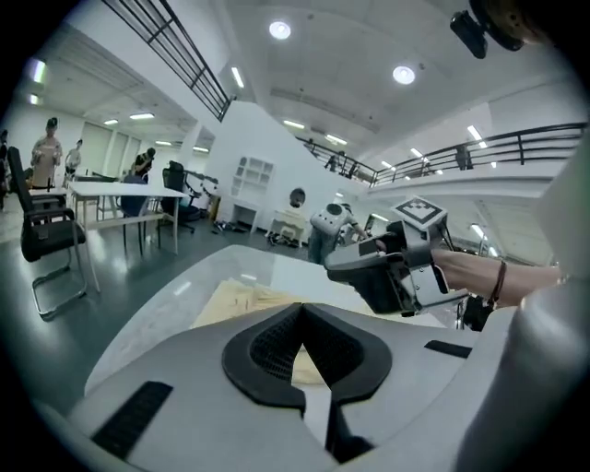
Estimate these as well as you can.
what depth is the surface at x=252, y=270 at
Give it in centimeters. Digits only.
42.9
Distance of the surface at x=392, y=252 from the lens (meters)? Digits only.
0.170
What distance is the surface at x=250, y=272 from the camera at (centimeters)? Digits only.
41.4
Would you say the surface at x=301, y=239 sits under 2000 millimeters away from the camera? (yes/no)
No.
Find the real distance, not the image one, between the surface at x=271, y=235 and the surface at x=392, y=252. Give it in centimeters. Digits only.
347.1
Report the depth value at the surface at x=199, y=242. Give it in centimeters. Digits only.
194.9
